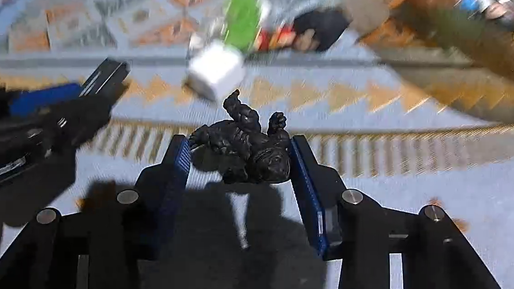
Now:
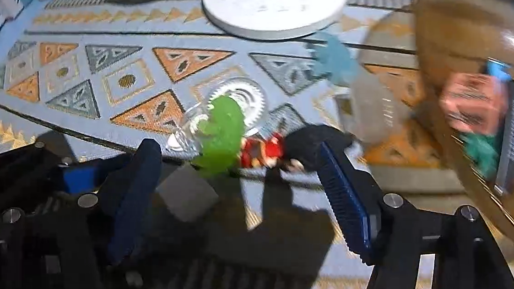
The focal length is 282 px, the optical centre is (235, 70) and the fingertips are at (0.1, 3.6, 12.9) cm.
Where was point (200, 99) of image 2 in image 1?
[213, 15]
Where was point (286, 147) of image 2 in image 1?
[296, 26]
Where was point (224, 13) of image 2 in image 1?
out of view
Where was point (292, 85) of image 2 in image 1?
[289, 2]
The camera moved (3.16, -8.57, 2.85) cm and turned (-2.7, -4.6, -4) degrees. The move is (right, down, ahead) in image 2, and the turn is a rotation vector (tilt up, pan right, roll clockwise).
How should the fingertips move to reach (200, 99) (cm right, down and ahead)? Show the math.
Same point in image 1: (213, 15)
Lens distortion: small
Without the rotation = (213, 15) rotated by (2.7, 4.6, 4) degrees = (240, 1)
Shift in y = 1 - 99 = -98 px
Pixels from centre = 1 - 70 = -69 px
Depth = (focal length * move down - pixels from centre * move ahead) / shift = (282 * (-8.57) - (-69) * 2.85) / (-98) = (-2416.74 - (-196.65)) / (-98) = -2220.09 / (-98) = 22.7 cm
Right of the camera = (x - centre x) * depth / focal length = (200 - 235) * 22.7 / 282 = -2.8 cm
Down from the camera = (y - centre y) * depth / focal length = (99 - 70) * 22.7 / 282 = 2.3 cm
From the fingertips = (right, down, depth) - fingertips = (-2.8, 2.3, 22.7) - (0.1, 3.6, 12.9) = (-2.9, -1.3, 9.8) cm
Would the fingertips close on that exact spot? no
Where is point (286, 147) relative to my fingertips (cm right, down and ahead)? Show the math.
Same point in image 1: (296, 26)
Lens distortion: small
Without the rotation = (296, 26) rotated by (2.7, 4.6, 4) degrees = (324, 16)
Shift in y = 16 - 147 = -131 px
Pixels from centre = 16 - 70 = -54 px
Depth = (focal length * move down - pixels from centre * move ahead) / shift = (282 * (-8.57) - (-54) * 2.85) / (-131) = (-2416.74 - (-153.9)) / (-131) = -2262.84 / (-131) = 17.3 cm
Right of the camera: about 3.2 cm
Down from the camera: about 4.9 cm
From the fingertips = (right, down, depth) - fingertips = (3.2, 4.9, 17.3) - (0.1, 3.6, 12.9) = (3.1, 1.3, 4.4) cm
Would the fingertips close on that exact spot? no
